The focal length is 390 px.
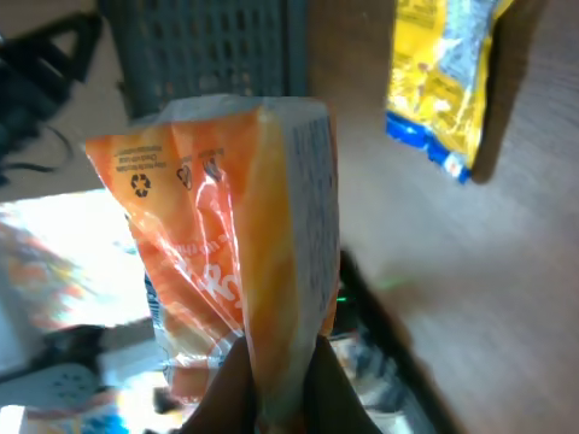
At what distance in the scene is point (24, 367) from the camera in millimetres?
447

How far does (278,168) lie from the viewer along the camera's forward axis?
2.66 inches

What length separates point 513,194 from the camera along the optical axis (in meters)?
0.28

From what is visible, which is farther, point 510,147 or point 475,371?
point 475,371

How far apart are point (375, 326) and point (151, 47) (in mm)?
492

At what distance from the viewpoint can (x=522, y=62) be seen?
0.816 ft

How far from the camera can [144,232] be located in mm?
88

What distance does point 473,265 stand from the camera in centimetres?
33.2

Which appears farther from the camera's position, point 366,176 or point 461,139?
point 366,176

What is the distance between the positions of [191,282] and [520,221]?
261mm

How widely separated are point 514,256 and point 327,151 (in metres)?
0.26

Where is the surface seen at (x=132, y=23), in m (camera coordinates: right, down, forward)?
(-0.206, -0.254, 0.502)

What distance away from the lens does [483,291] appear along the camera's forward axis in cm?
32.7

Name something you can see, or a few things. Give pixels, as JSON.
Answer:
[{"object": "packet", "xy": [230, 241]}]

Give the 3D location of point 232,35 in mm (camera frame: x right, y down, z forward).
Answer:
(-83, -261, 557)

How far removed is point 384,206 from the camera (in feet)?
1.53

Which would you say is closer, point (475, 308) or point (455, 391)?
point (475, 308)

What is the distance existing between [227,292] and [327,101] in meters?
0.52
